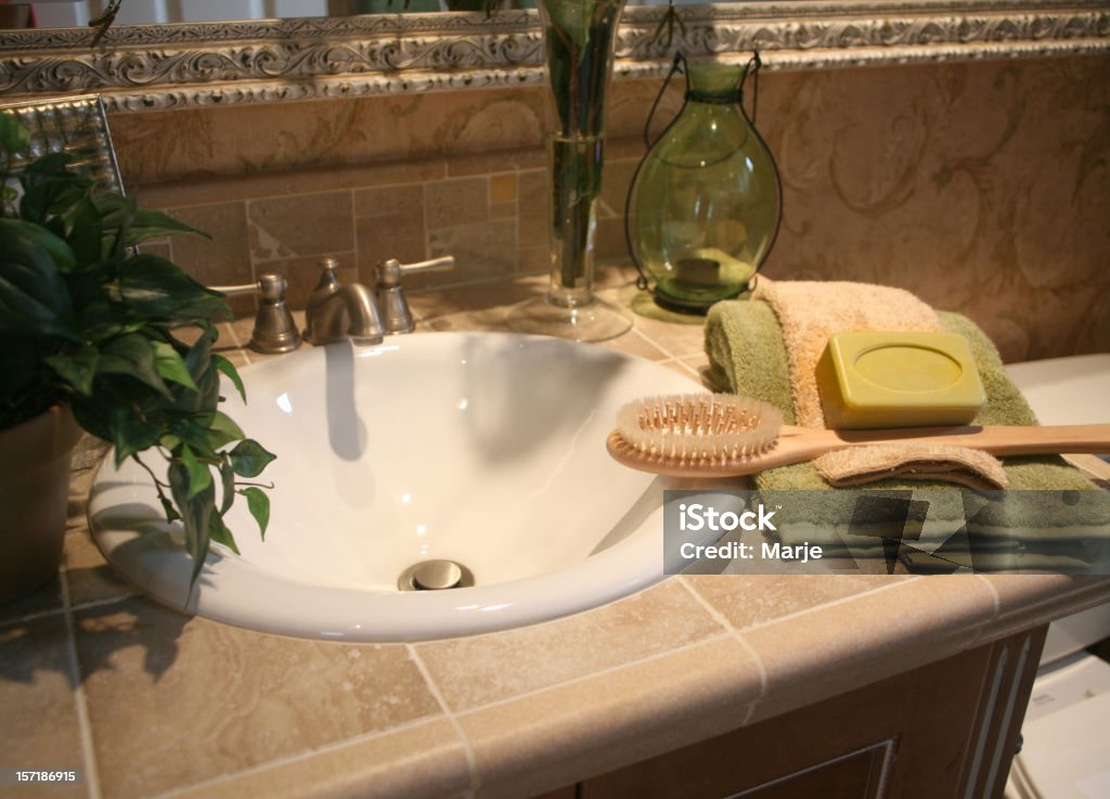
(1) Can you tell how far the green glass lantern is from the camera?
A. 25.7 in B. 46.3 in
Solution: B.
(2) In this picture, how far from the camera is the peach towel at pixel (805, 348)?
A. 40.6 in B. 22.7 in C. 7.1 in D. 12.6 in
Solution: A.
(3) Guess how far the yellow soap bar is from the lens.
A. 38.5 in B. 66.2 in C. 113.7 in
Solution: A.
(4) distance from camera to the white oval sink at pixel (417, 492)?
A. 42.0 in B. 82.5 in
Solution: A.
